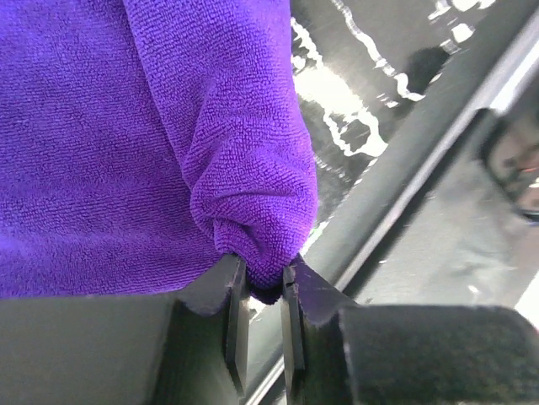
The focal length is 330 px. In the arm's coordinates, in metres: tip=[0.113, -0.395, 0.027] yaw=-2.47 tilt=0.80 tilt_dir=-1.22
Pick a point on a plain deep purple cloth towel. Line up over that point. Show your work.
Plain deep purple cloth towel: at (156, 152)
Where the gripper would land: (255, 239)
Gap right in the image: about -0.047 m
Gap up in the image: about 0.042 m
Image right, in the arm's axes = (cos(yaw), sin(yaw)) = (cos(-2.47), sin(-2.47)) = (-0.783, -0.622)
Image up, in the arm's axes = (-sin(yaw), cos(yaw)) = (0.622, -0.783)
Move = gap right * image right + gap up * image up = -0.047 * (-0.783, -0.622) + 0.042 * (0.622, -0.783) = (0.063, -0.004) m
New position = tip + move = (0.113, -0.395) + (0.063, -0.004) = (0.176, -0.399) m
Distance to move = sqrt(0.063^2 + (-0.004)^2) = 0.063 m
Already lined up (within 0.02 m)? 0.063 >= 0.02, so no
